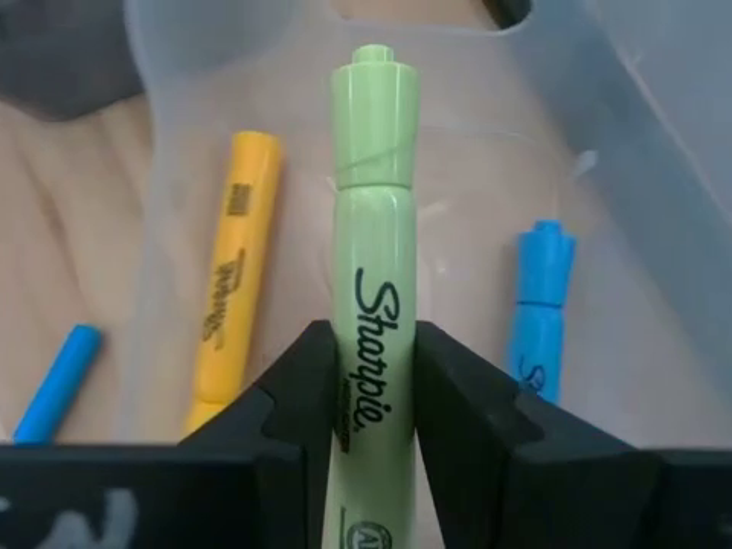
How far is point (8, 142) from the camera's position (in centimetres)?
19.0

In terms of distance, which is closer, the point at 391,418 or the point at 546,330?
the point at 391,418

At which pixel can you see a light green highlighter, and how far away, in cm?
(372, 229), 9.5 cm

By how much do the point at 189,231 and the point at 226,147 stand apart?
3.6 centimetres

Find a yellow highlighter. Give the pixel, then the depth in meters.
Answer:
(234, 275), 0.165 meters

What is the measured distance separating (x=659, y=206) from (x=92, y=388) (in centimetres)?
20.9

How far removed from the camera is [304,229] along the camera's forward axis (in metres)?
0.188

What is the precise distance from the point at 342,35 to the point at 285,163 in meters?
0.057

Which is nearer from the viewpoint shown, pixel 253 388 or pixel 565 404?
pixel 253 388

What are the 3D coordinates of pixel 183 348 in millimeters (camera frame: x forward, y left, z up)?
(182, 69, -28)

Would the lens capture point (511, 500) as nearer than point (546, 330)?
Yes

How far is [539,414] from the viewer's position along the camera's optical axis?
0.227ft

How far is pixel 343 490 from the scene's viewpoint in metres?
0.095

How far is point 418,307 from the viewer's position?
0.185 m

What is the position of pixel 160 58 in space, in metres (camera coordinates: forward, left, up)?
(0.178, 0.077, 0.081)

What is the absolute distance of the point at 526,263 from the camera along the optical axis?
0.560 feet

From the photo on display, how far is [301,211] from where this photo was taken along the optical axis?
0.189m

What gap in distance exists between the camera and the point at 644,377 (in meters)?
0.182

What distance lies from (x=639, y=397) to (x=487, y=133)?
0.109 metres
